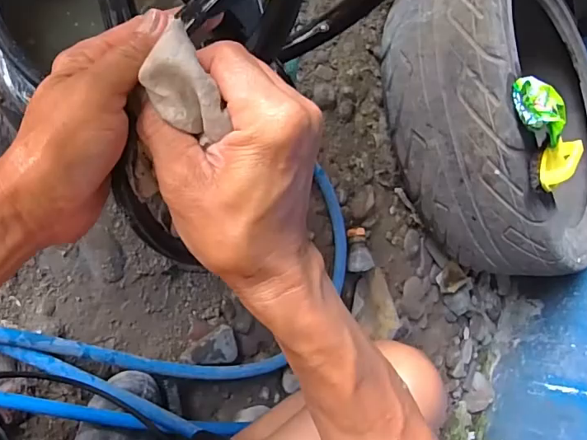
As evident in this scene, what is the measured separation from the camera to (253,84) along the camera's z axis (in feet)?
0.70

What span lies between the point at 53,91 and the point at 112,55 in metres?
0.03

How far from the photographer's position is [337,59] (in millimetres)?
858

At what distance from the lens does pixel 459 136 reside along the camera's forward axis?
0.76 metres

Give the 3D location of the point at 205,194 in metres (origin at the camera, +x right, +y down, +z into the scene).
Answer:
(-0.038, -0.011, 0.218)

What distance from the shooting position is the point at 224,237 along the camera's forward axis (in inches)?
8.67

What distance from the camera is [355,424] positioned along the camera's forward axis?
28.0 cm

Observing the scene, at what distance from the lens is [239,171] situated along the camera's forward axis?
8.38 inches

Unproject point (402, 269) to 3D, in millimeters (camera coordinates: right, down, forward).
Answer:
(205, 87, 928)

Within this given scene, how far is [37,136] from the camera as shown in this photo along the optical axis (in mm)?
192

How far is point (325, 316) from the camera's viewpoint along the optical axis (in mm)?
258

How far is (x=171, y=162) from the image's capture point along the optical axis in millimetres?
220

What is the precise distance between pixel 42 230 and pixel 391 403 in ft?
0.73

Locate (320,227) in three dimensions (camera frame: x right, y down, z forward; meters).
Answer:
(0.043, 0.012, 0.806)
